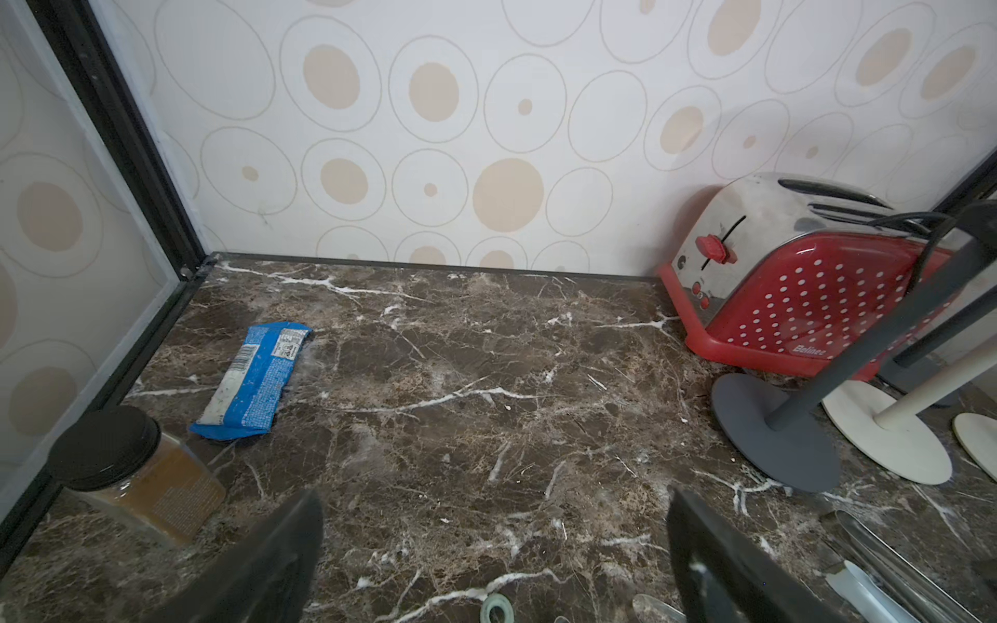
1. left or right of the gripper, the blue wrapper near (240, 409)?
left
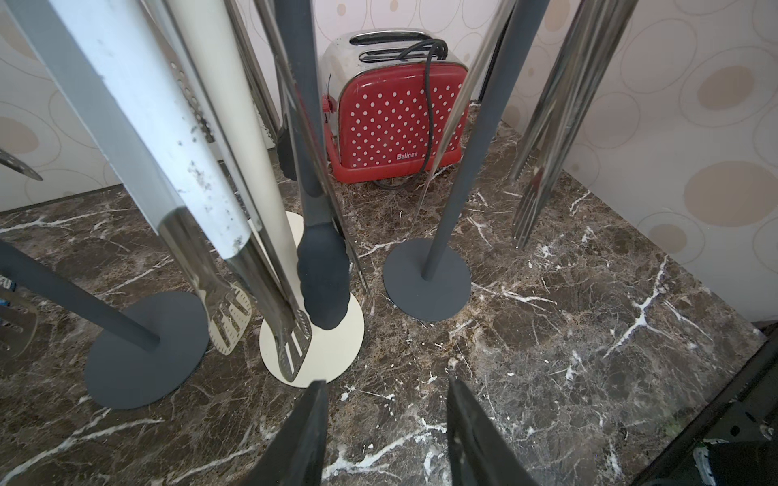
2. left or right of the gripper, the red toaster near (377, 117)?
left
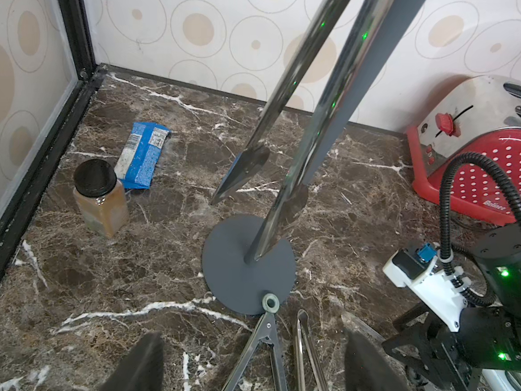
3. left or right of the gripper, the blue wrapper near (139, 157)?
left
